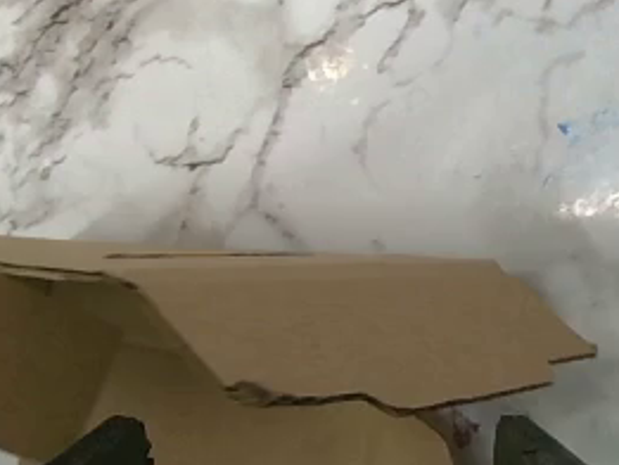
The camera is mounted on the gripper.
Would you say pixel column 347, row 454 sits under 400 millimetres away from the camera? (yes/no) yes
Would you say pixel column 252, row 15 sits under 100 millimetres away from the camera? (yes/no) no
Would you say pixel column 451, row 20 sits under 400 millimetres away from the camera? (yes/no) yes
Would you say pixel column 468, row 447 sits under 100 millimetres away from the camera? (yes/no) no
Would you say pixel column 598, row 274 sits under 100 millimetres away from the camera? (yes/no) no
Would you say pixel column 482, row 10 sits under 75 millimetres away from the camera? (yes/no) no
